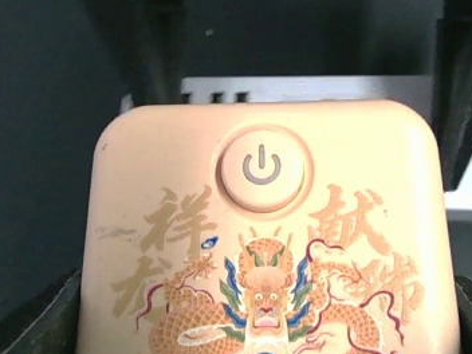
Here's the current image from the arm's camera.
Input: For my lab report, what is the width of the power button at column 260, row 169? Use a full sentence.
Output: The width of the power button at column 260, row 169 is 1.3 cm.
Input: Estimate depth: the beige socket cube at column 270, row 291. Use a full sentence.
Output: The distance from the camera to the beige socket cube at column 270, row 291 is 7.6 cm.
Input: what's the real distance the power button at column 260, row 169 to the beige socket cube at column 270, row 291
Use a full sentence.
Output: Taking depth into account, the power button at column 260, row 169 and the beige socket cube at column 270, row 291 are 1.8 cm apart.
